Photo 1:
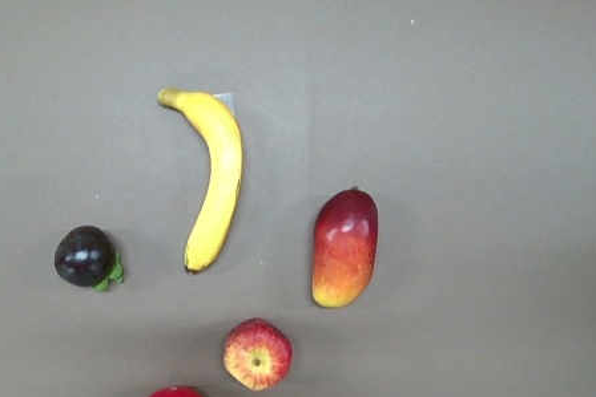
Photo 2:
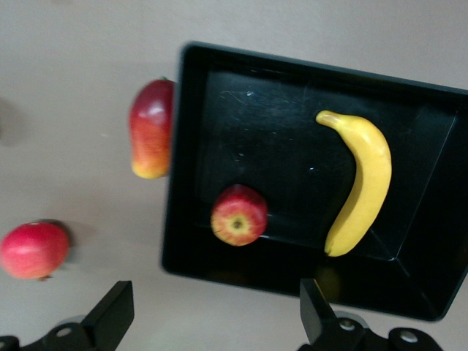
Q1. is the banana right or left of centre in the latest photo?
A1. Right.

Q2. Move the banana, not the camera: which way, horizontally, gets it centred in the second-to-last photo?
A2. Right.

